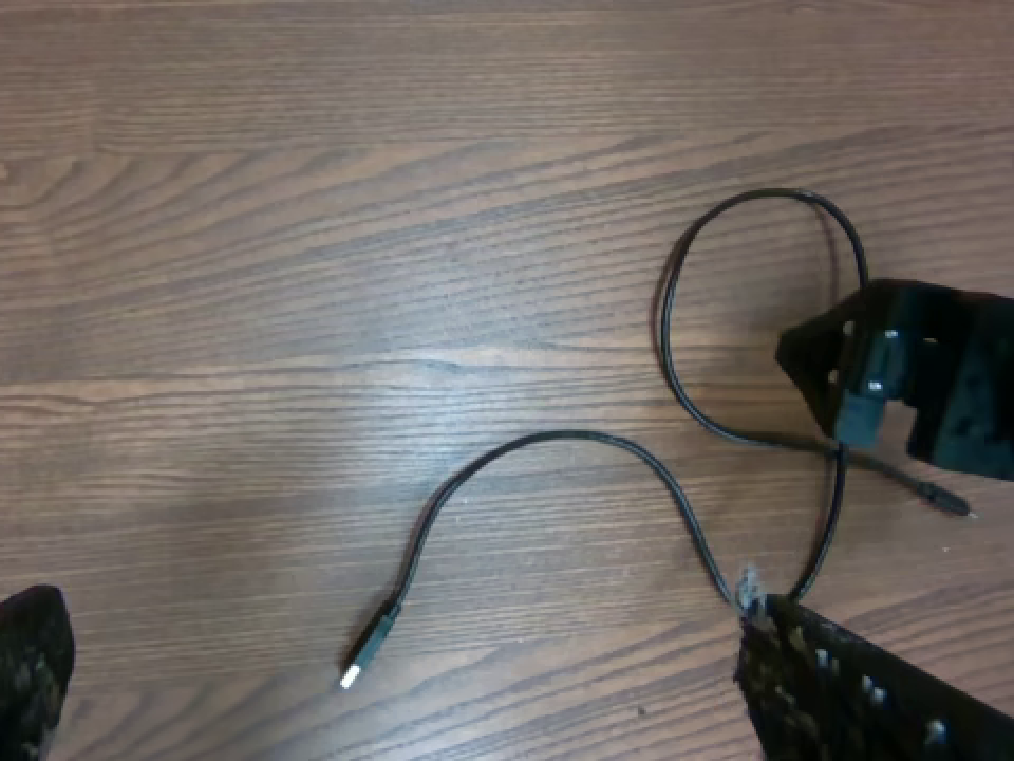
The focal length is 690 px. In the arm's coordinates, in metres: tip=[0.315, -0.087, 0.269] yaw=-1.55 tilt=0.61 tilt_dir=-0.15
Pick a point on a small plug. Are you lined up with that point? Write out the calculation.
Small plug: pixel (379, 626)
Spot straight below the gripper: (345, 517)
Gap right in the picture ~ 0.018 m
Gap up in the picture ~ -0.056 m
Picture right, in the arm's axes = (cos(yaw), sin(yaw)) = (cos(-1.55), sin(-1.55)) = (0.021, -1.000)
Picture up, in the arm's axes = (-sin(yaw), cos(yaw)) = (1.000, 0.021)
Move = gap right * picture right + gap up * picture up = 0.018 * (0.021, -1.000) + (-0.056) * (1.000, 0.021) = (-0.056, -0.019) m
Goal = tip + move = (0.315, -0.087) + (-0.056, -0.019) = (0.259, -0.106) m
Distance to move = sqrt((-0.056)**2 + (-0.019)**2) = 0.059 m
Lined up (within 0.02 m)? 0.059 >= 0.02, so no
